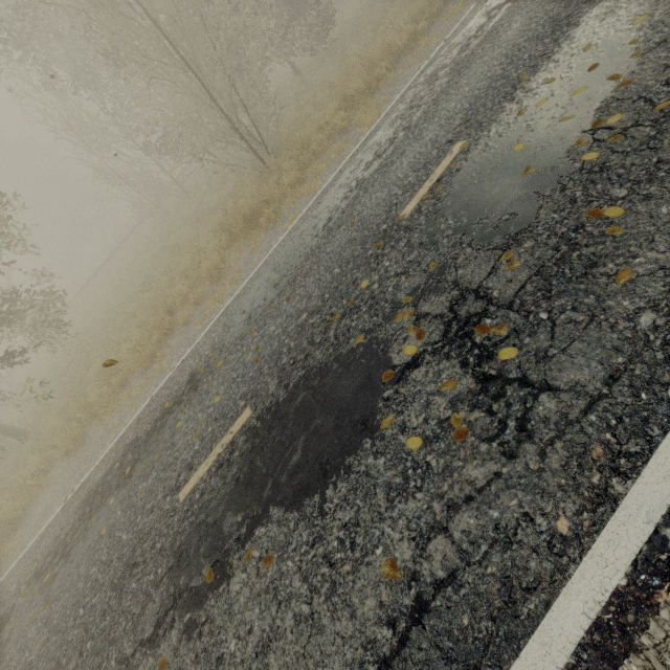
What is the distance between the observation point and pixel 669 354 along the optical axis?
7.30 ft

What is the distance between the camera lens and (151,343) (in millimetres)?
9164

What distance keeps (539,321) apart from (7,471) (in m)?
16.0

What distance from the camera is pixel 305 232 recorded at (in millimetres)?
6945

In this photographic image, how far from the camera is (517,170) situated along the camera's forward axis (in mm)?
3947

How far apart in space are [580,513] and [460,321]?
1769 mm

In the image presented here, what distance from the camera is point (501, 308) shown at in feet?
10.2

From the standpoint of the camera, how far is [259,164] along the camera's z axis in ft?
43.5

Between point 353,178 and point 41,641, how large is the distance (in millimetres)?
9051

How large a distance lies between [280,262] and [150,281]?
31.5ft

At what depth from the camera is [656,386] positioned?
2176 mm

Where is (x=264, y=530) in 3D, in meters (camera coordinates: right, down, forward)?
(-0.71, 1.97, 3.38)

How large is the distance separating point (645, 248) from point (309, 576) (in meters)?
3.84

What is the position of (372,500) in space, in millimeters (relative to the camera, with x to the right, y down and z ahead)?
(320, 1427, 2881)

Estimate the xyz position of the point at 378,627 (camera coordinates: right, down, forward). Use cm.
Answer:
(31, 207, 237)

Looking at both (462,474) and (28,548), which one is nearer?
(462,474)

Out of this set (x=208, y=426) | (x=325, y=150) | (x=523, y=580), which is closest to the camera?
(x=523, y=580)

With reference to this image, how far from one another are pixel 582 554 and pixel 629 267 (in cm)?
213

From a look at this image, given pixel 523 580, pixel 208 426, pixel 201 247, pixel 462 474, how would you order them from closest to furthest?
pixel 523 580 → pixel 462 474 → pixel 208 426 → pixel 201 247

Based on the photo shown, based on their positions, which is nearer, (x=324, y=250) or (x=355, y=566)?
(x=355, y=566)

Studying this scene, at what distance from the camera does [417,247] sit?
169 inches

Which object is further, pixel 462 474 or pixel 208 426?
pixel 208 426

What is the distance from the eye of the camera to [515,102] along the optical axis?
471cm
